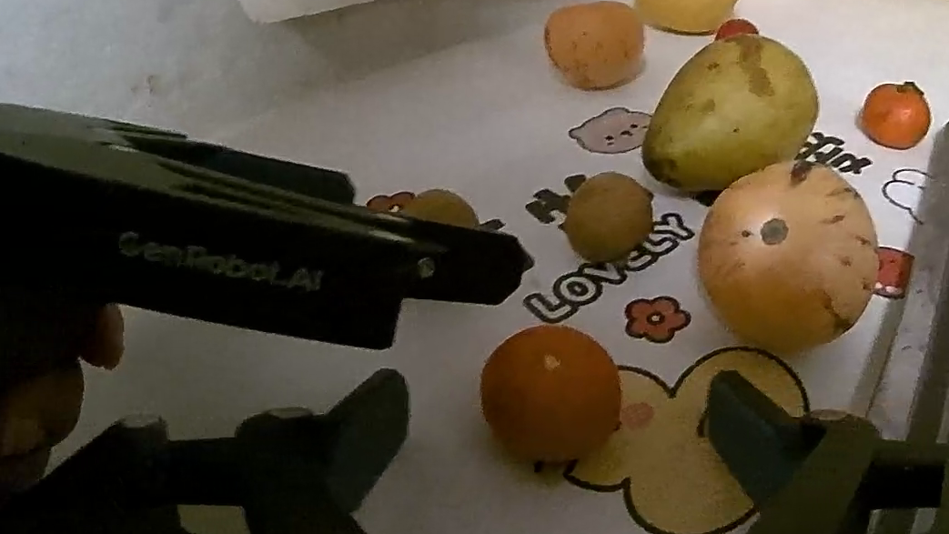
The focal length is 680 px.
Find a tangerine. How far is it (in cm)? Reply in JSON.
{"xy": [896, 114], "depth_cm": 25.6}
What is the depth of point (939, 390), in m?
0.160
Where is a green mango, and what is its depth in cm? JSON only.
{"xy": [731, 112], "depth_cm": 21.6}
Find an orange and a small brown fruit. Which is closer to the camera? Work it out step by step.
Orange: pixel (552, 403), depth ≈ 13.9 cm
Small brown fruit: pixel (608, 216), depth ≈ 20.8 cm
Comparison: 13.9 < 20.8
Closer to the camera: orange
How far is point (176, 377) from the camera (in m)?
0.185
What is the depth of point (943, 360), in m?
0.168
